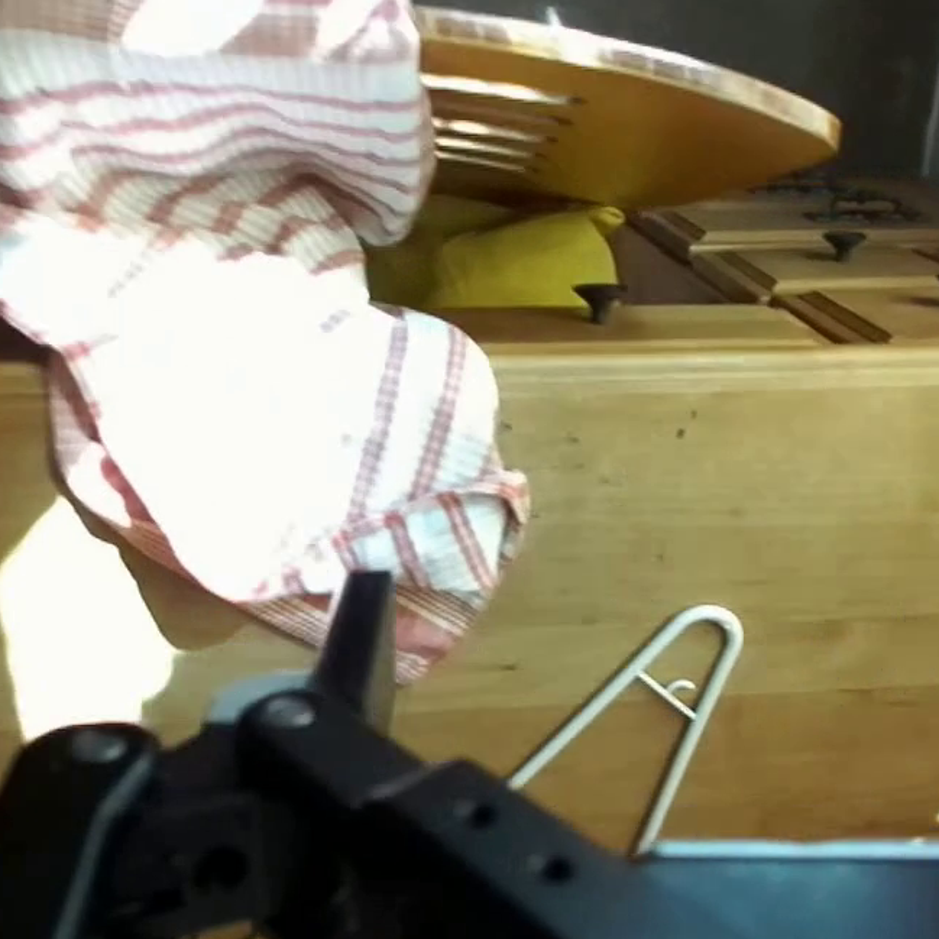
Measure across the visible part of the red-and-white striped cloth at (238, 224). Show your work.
True size ≈ 21.1 cm
Opposite edges: (51, 377), (418, 80)
Size in pixels = √((418 - 51)² + (377 - 80)²) = 472 px
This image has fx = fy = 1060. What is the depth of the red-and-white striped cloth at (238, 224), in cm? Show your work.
Distance = focal length × true size / size in pixels = 1060 × 21.1 / 472 = 47.4 cm
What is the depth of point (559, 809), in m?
0.61
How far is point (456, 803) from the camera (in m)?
0.09
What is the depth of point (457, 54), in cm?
41.8
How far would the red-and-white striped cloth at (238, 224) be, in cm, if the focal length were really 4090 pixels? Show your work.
Distance = focal length × true size / size in pixels = 4090 × 21.1 / 472 = 182.8 cm
